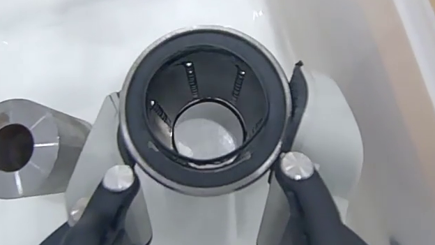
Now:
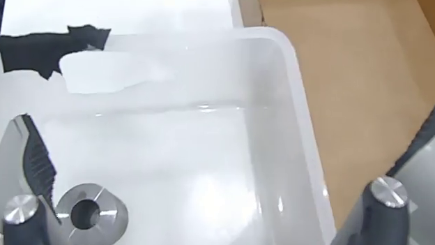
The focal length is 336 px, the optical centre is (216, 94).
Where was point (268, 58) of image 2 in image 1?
out of view
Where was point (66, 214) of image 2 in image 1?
out of view
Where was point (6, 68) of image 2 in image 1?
out of view
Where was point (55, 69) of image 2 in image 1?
out of view
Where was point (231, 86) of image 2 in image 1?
out of view
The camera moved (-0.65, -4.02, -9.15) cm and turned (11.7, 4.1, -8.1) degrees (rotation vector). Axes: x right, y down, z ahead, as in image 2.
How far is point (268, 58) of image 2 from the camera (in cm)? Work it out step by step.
Same point in image 1: out of view, so can't triangulate
Depth ≈ 22.8 cm
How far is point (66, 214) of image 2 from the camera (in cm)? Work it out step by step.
Same point in image 1: out of view, so can't triangulate
Depth ≈ 20.4 cm
